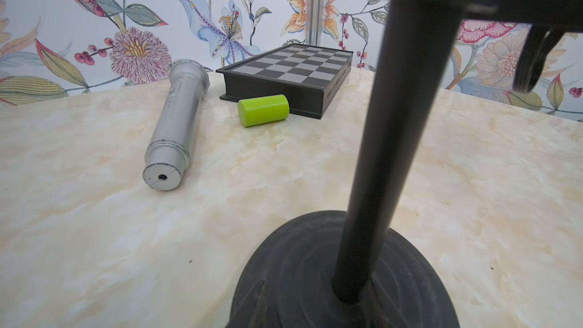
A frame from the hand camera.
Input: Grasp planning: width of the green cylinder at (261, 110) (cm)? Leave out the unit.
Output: 2.9
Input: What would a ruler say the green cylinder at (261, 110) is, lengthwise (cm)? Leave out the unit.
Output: 6.0
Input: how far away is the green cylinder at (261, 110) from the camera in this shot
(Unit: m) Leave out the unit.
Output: 0.267
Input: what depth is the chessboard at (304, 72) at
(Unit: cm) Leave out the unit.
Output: 35.2
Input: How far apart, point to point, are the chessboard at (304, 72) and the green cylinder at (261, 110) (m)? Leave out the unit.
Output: 0.122
